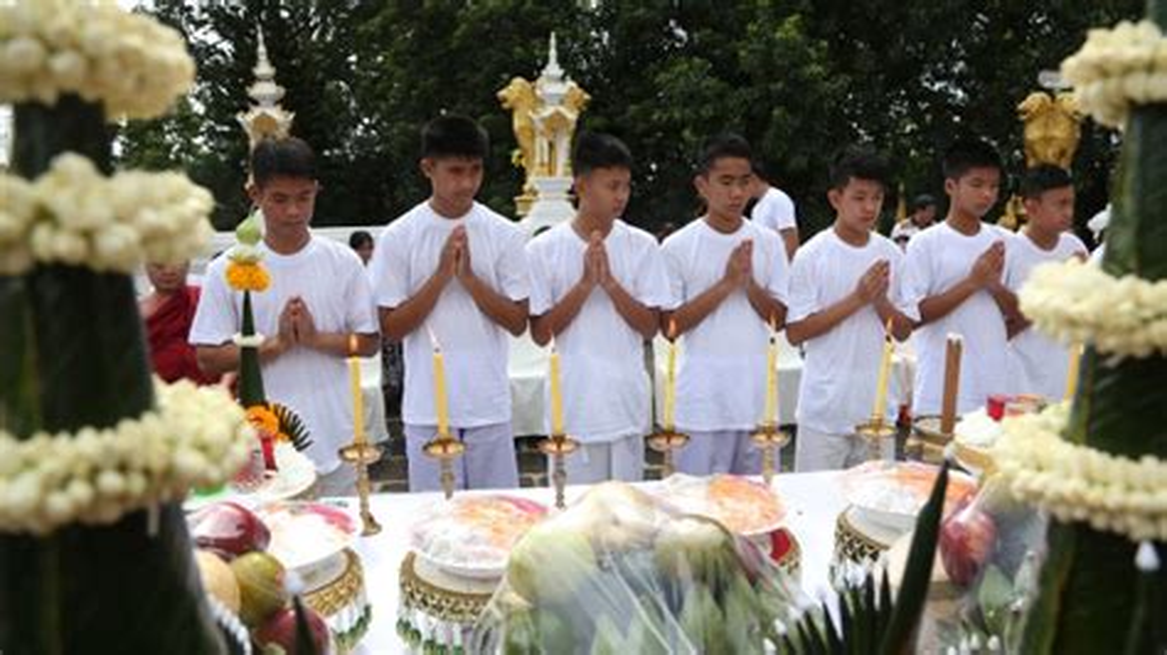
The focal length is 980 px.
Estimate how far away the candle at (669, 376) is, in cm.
231.1
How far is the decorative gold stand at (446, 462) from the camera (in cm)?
208.8
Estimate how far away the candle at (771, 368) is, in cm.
232.1
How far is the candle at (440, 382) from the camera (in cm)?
207.2
